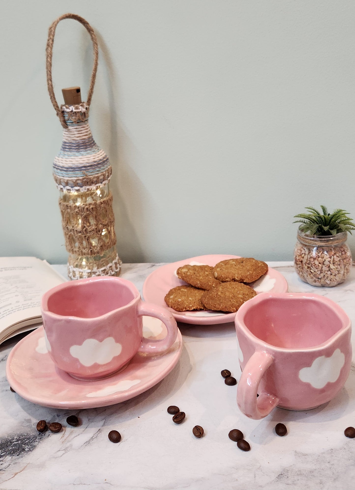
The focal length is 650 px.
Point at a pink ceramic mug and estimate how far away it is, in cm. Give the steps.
Position in the image: (99, 326)
Edges: (43, 326), (177, 326)
Apparent span = 177 - 43 = 134 px
Real span ~ 11.7 cm
Distance = focal length * real span / apparent span = 650 * 11.7 / 134 = 56.8 cm
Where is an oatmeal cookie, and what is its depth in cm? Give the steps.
Position in the image: (227, 296)
Edges: (202, 301), (254, 291)
Apparent span = sqrt((254 - 202)**2 + (301 - 291)**2) = 53 px
Real span ~ 5.5 cm
Distance = focal length * real span / apparent span = 650 * 5.5 / 53 = 67.5 cm
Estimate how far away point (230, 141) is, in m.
0.754
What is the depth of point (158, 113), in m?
0.751
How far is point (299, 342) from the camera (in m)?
0.598
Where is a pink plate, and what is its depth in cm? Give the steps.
Position in the image: (85, 393)
Edges: (7, 379), (177, 362)
Apparent span = sqrt((177 - 7)**2 + (379 - 362)**2) = 171 px
Real span ~ 15.2 cm
Distance = focal length * real span / apparent span = 650 * 15.2 / 171 = 57.8 cm
